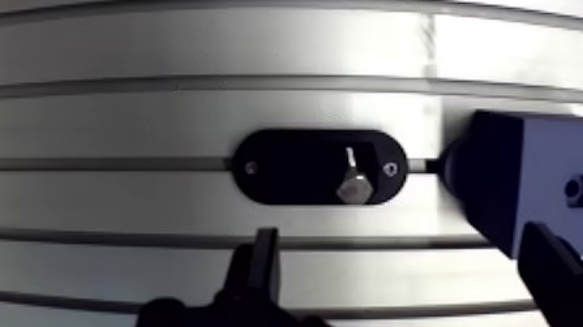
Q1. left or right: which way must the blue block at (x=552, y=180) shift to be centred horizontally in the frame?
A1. Left.

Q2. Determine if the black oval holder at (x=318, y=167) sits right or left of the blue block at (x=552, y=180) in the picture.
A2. Left.

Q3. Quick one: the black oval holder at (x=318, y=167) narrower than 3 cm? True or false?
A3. False.

